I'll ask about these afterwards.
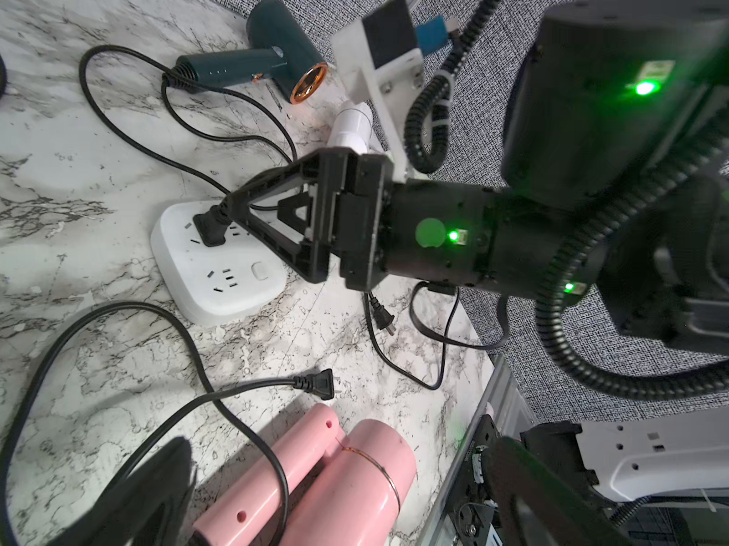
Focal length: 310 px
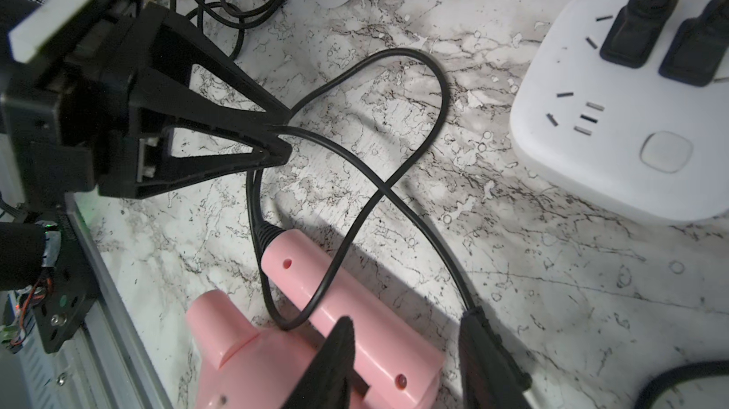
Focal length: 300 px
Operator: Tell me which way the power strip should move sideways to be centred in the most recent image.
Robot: left
